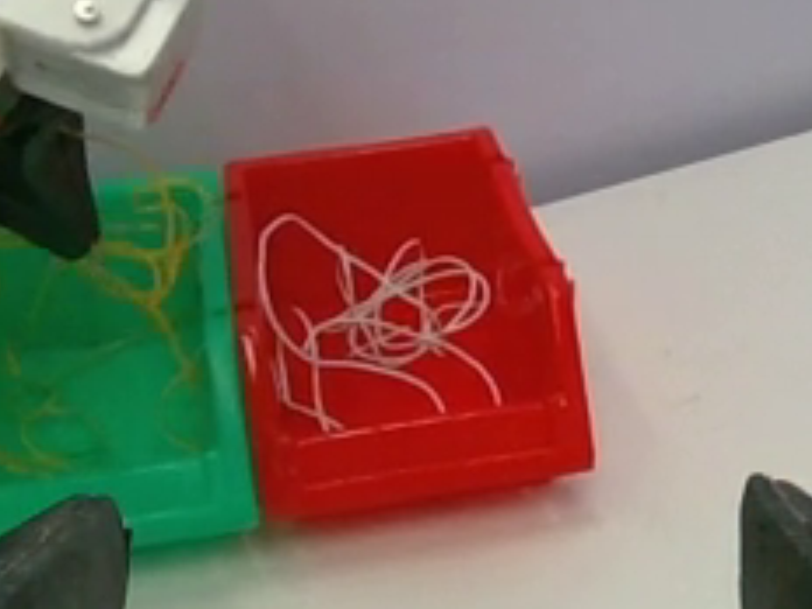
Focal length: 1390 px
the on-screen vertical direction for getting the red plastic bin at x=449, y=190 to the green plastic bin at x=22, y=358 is down
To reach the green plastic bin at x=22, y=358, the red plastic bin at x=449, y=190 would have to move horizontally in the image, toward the left.
